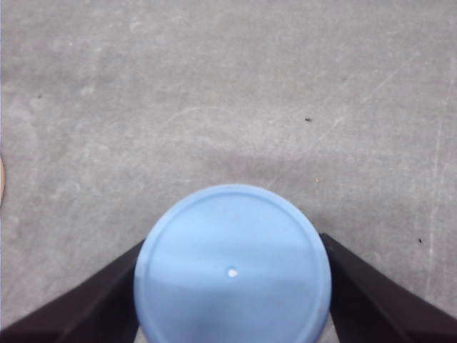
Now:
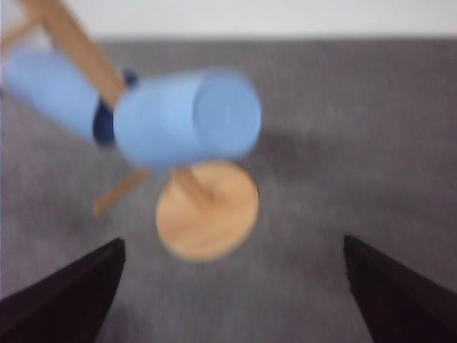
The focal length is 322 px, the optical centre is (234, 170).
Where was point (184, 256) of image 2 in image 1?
out of view
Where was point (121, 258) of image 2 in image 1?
on the gripper
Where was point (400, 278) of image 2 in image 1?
on the gripper
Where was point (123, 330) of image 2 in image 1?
out of view
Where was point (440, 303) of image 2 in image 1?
on the gripper
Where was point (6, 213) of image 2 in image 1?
out of view
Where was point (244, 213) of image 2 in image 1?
out of view
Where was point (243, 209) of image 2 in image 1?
out of view
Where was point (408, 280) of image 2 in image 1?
on the gripper
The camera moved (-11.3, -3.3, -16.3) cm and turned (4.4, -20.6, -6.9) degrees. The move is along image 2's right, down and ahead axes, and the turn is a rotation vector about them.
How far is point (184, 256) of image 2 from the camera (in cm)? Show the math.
In image 1: out of view, so can't triangulate
Depth ≈ 42.7 cm
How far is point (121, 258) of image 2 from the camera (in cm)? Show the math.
In image 1: it moves with the camera, so can't triangulate
Depth ≈ 11.6 cm
